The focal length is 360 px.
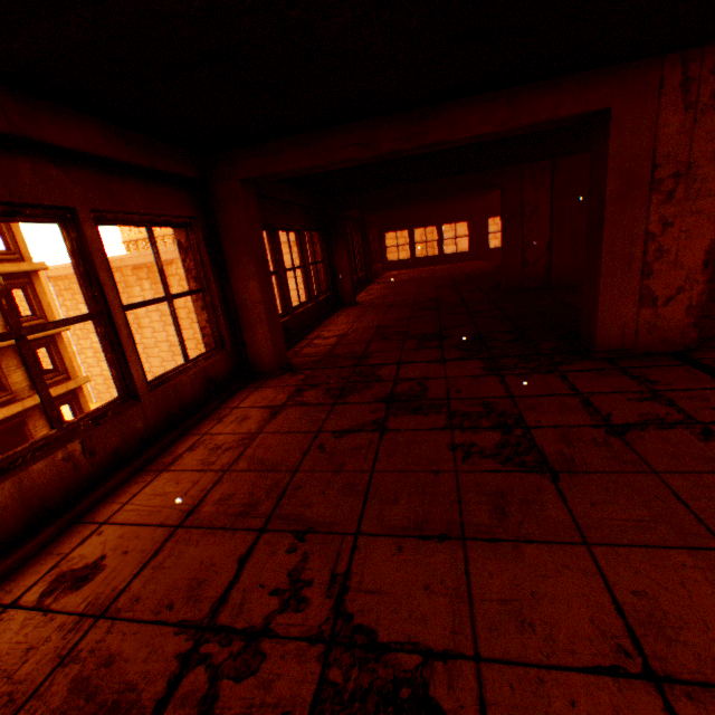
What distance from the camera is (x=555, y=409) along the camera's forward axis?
2912 millimetres

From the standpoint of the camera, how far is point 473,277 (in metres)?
11.7

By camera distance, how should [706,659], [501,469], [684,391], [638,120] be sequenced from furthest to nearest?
[638,120] → [684,391] → [501,469] → [706,659]

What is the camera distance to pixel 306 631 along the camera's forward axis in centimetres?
147

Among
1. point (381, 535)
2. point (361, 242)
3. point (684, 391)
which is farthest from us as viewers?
point (361, 242)

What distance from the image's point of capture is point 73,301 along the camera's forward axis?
155ft

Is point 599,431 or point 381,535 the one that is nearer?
point 381,535

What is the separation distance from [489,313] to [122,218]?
18.4 feet

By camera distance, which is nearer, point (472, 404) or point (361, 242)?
point (472, 404)

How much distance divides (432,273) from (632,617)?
14.4 meters

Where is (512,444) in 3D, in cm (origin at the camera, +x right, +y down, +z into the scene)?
(110, 61, 253)

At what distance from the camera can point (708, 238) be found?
3346mm

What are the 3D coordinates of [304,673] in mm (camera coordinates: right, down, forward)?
(-196, 1168, 1323)

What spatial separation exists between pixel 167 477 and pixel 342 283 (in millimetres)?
7144

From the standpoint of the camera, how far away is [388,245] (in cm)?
3744

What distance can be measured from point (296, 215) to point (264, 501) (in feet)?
19.8

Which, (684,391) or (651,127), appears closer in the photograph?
(684,391)

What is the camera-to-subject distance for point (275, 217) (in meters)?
6.04

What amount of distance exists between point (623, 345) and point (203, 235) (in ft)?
15.6

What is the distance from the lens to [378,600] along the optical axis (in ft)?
5.10

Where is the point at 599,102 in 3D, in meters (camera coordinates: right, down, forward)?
(2.15, -2.27, 3.18)

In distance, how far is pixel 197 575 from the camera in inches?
71.1

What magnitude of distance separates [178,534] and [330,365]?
9.60ft
